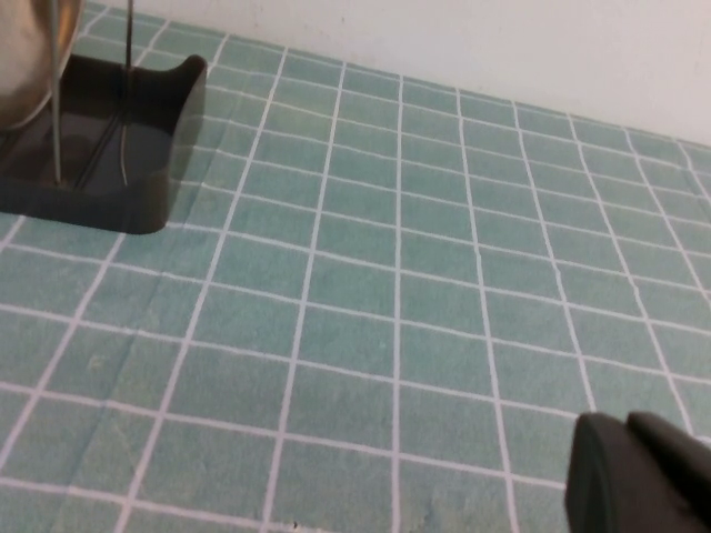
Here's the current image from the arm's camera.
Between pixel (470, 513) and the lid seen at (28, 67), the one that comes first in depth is pixel (470, 513).
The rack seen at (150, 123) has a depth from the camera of 425 mm.
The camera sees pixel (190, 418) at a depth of 272 mm.
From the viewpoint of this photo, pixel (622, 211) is 472 mm away.
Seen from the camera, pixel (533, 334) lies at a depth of 356 mm.
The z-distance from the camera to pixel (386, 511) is 262 mm.
